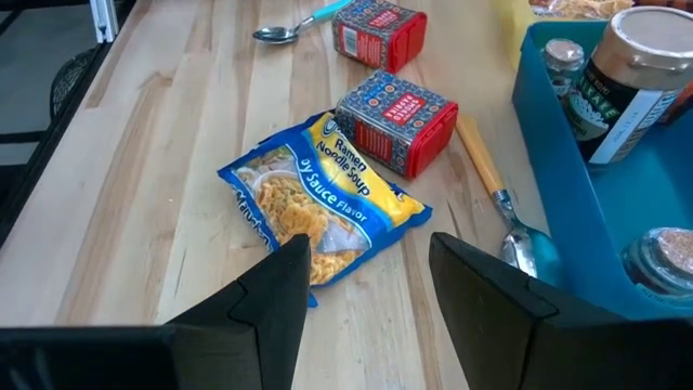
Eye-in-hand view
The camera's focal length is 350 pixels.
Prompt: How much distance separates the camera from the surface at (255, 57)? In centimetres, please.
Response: 41.5 centimetres

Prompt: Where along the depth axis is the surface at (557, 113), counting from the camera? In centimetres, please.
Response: 25.0 centimetres

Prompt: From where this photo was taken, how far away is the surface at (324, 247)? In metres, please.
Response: 0.236 metres

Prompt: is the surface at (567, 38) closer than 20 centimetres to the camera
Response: nope

